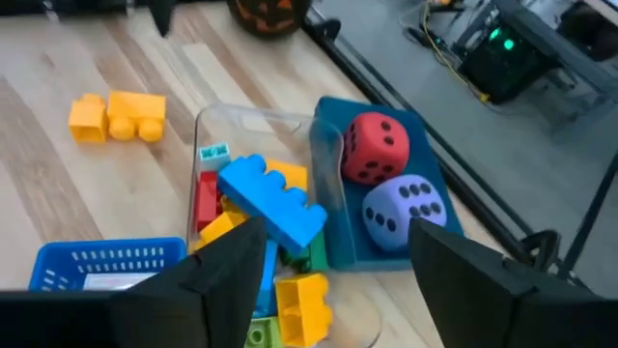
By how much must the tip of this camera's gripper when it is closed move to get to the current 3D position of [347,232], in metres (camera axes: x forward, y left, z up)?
(0.237, -0.031, -0.043)

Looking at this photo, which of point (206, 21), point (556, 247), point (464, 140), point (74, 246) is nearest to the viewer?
point (74, 246)

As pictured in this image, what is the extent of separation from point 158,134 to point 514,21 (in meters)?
3.02

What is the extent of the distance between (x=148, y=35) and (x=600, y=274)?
269.9 cm

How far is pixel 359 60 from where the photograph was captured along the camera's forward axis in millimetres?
2446

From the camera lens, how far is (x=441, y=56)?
293.2 centimetres

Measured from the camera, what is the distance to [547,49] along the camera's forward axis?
237.9cm

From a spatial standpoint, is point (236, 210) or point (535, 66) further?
point (535, 66)

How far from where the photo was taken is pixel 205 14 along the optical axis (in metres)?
0.59

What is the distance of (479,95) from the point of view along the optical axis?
2.77m

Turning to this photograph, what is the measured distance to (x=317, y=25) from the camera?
657 mm

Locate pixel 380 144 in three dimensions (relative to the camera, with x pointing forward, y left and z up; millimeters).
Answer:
(434, -99, 44)

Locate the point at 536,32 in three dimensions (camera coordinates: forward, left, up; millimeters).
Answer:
(2398, -1761, 1116)

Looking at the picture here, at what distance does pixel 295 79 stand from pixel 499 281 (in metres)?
0.56

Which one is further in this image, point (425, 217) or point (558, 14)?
point (558, 14)

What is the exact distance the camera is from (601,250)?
2099mm

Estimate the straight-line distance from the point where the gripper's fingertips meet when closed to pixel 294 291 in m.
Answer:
0.23

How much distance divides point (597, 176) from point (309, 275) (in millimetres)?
3443

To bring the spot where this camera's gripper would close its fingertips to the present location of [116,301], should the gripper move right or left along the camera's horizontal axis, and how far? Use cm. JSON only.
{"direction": "left", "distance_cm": 3.3}

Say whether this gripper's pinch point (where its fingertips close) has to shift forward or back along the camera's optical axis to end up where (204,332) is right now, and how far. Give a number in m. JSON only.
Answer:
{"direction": "back", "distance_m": 0.050}

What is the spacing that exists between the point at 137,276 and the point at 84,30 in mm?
404

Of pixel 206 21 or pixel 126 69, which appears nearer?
pixel 126 69

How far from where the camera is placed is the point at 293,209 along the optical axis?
0.35 m

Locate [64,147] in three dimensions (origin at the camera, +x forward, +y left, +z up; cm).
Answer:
(36.8, 29.1, 3.5)

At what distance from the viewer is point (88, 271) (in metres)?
0.29

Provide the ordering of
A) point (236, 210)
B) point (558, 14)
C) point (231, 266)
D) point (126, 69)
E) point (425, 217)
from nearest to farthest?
point (231, 266), point (236, 210), point (425, 217), point (126, 69), point (558, 14)

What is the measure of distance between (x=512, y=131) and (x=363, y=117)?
274.7 cm
